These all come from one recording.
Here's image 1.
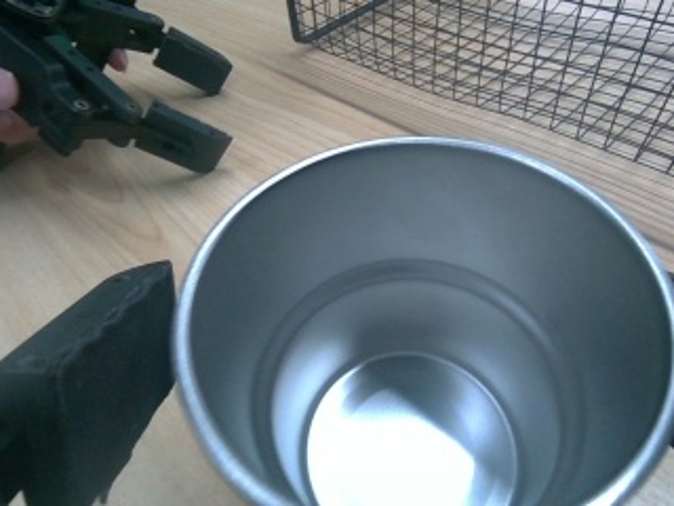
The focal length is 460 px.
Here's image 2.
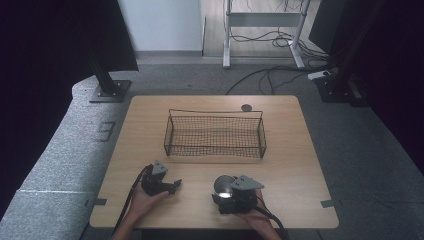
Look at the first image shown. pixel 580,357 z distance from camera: 8.8 centimeters
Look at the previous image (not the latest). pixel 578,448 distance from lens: 8.3 centimeters
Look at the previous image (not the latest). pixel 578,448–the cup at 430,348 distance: 4.4 centimeters
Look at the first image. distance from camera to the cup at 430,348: 12.1 centimeters
